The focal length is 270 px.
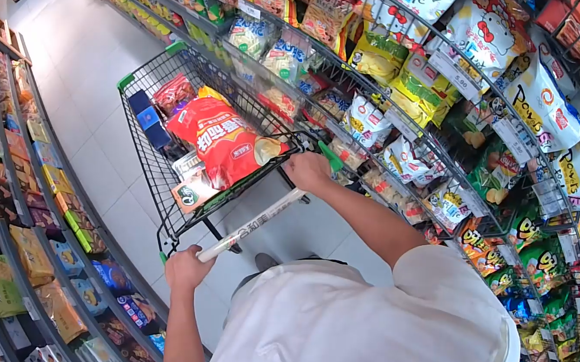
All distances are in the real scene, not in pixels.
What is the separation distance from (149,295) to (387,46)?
64.57 inches

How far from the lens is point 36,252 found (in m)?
0.738

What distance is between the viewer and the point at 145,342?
3.282 ft

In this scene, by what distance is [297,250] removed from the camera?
149.4cm

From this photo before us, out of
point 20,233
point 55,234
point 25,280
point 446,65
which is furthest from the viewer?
point 55,234

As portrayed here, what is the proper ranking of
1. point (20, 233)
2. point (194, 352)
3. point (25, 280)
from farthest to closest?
1. point (20, 233)
2. point (25, 280)
3. point (194, 352)

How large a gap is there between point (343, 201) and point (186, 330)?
41.6cm

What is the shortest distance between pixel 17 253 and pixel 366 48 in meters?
1.457

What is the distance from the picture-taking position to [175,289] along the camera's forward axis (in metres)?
0.528

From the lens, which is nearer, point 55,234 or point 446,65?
point 446,65

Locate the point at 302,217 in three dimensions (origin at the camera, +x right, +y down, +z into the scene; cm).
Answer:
(7.0, 20.2, 147.6)

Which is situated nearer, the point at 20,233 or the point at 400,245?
the point at 400,245

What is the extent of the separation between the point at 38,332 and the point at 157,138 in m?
0.909

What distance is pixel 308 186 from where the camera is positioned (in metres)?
0.604

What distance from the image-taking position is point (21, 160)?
994mm

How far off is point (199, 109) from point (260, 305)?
2.408ft

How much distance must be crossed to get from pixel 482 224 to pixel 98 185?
2.141 meters

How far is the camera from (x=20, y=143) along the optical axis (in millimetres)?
1058

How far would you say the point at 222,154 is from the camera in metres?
0.808

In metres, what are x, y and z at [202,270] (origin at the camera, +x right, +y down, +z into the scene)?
(-0.202, 0.218, 0.588)

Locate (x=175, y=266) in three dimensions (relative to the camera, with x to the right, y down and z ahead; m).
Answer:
(-0.261, 0.207, 0.565)

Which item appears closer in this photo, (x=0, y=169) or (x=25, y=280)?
(x=25, y=280)

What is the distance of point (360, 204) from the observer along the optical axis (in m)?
0.490
